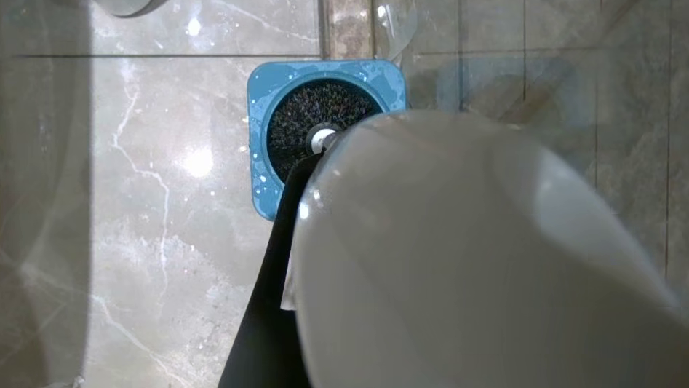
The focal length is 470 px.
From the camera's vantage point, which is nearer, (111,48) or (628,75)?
(111,48)

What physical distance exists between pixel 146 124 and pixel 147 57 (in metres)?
0.06

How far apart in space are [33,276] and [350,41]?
37.6cm

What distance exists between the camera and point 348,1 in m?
0.43

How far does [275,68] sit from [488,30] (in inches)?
10.96

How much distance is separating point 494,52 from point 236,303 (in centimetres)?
36.1

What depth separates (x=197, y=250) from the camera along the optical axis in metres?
0.46

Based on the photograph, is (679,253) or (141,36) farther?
(679,253)

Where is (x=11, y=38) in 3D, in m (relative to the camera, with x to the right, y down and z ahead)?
(-0.312, -0.145, 0.416)

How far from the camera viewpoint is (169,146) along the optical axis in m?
0.45

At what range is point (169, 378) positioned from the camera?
460 mm

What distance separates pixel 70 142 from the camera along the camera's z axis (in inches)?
16.94

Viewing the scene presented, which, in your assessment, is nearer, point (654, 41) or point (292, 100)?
point (292, 100)

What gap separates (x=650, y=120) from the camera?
1.725ft

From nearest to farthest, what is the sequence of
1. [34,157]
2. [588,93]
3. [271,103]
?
[271,103] < [34,157] < [588,93]

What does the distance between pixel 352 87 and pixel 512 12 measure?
0.27 metres

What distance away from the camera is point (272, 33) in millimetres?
461

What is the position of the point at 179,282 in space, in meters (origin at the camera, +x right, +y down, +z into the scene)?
(-0.165, 0.088, 0.457)

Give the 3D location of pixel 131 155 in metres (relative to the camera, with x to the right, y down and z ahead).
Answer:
(-0.207, -0.037, 0.441)

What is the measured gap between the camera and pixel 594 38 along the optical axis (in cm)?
50.6

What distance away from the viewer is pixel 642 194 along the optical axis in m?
0.53

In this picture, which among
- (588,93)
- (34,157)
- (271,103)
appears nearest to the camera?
(271,103)

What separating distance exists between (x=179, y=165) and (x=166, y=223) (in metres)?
0.06
